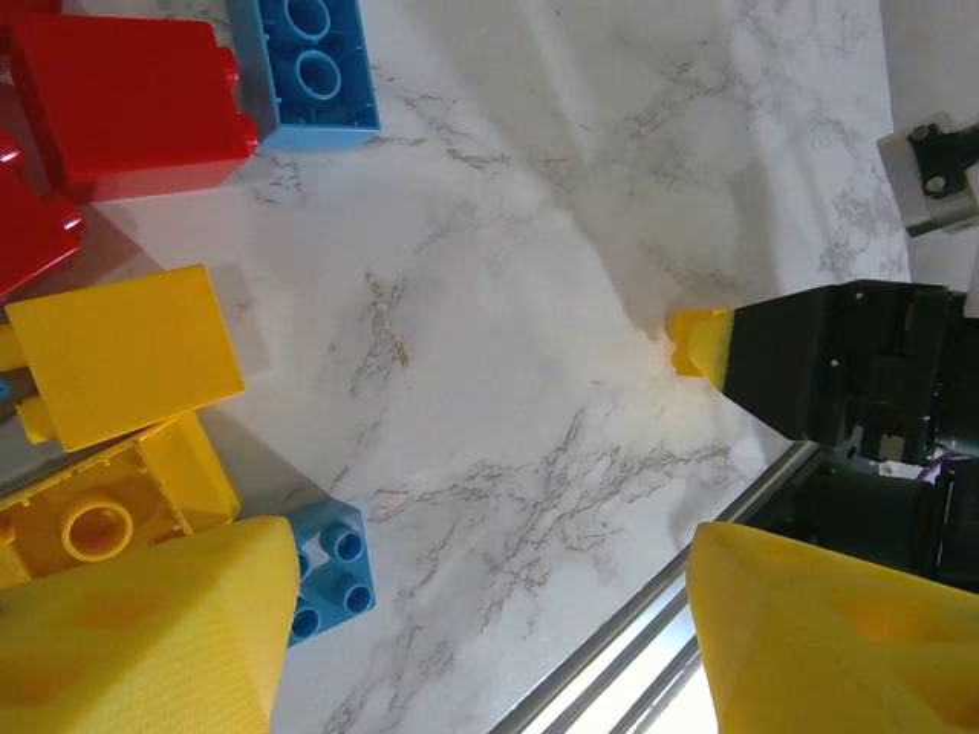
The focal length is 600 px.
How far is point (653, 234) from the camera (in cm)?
29.4
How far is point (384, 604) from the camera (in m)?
0.20
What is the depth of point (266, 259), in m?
0.18
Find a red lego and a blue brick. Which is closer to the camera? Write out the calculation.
Red lego: at (127, 100), depth: about 12.7 cm
Blue brick: at (328, 528), depth: about 16.9 cm
Compare the depths: 12.7 < 16.9
Answer: red lego
